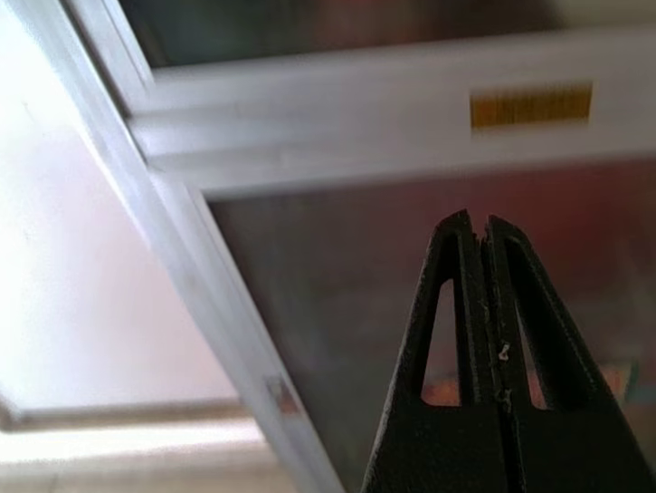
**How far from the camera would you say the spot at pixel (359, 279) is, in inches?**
I'd estimate 23.1 in.

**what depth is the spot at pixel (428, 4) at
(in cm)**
39.2 cm, roughly.

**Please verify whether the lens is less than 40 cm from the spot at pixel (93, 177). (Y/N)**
N

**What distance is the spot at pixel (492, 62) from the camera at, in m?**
Depth: 0.410 m.

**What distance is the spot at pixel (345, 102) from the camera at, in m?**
Around 0.452 m.

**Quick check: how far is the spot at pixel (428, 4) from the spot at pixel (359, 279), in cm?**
About 27.9 cm apart.

